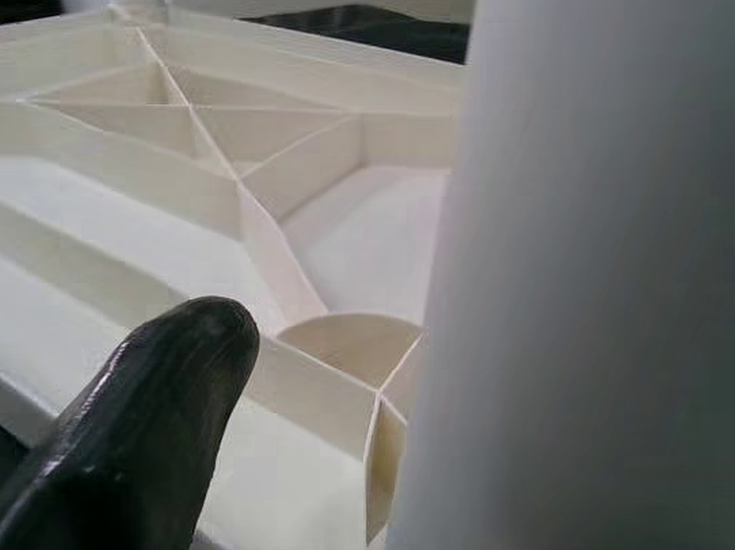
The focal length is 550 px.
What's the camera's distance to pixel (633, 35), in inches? 1.7 in
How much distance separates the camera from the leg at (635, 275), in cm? 5.0 cm
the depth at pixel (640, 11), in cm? 4.6 cm
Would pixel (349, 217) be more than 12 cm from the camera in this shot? yes
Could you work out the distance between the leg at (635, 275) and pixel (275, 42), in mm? 373 mm
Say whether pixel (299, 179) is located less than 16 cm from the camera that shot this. no
